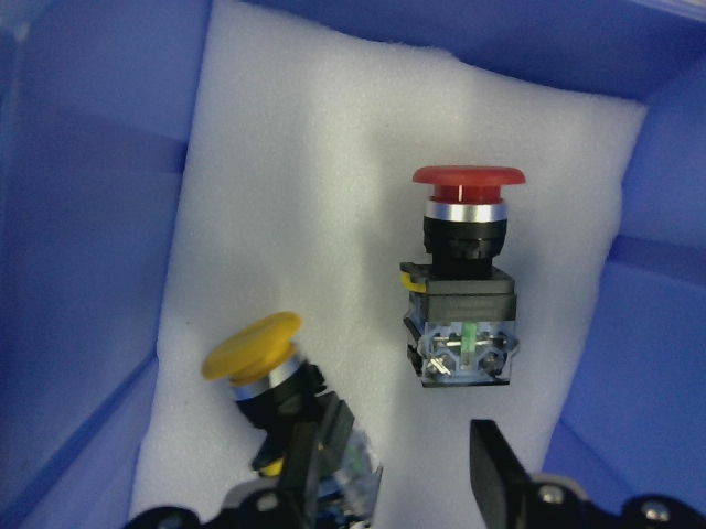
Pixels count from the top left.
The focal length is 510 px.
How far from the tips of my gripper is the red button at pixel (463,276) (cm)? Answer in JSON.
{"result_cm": 6.9}

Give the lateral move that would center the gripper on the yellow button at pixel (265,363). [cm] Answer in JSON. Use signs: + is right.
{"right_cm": -4.6}

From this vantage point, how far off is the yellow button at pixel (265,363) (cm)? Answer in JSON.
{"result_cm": 19.3}

